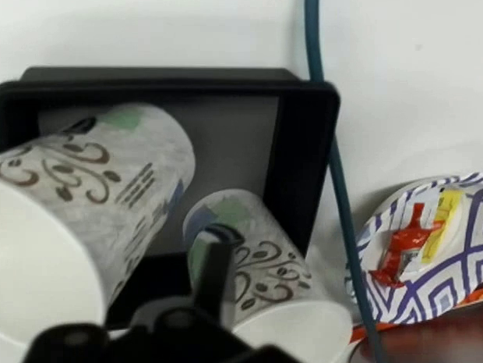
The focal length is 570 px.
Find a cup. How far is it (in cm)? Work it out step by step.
Pixel: (37, 225)
Opposite edges: (32, 141), (104, 318)
Span in pixels = sqrt((104 - 32)^2 + (318 - 141)^2) = 191 px
Actual span: about 7.9 cm
Distance from the camera = focal length * actual span / span in pixels = 570 * 7.9 / 191 = 23.6 cm
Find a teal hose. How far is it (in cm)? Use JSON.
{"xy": [315, 37], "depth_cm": 33.0}
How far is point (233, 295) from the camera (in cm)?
14.9
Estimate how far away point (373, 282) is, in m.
0.469
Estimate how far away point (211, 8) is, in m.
0.320
